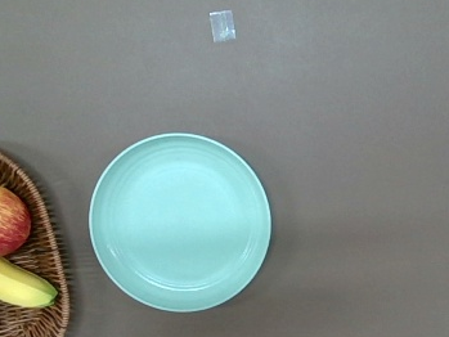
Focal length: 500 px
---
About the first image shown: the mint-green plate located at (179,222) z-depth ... 56 cm
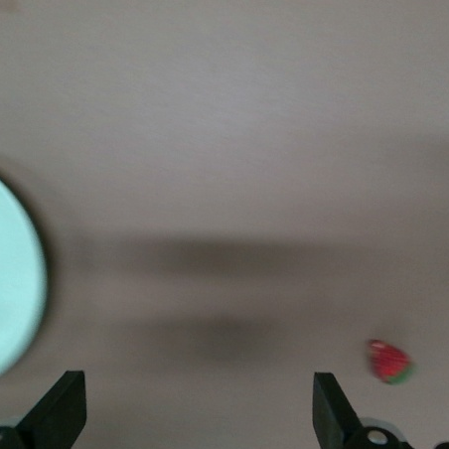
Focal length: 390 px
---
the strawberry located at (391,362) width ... 4 cm
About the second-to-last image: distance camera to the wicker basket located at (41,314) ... 58 cm
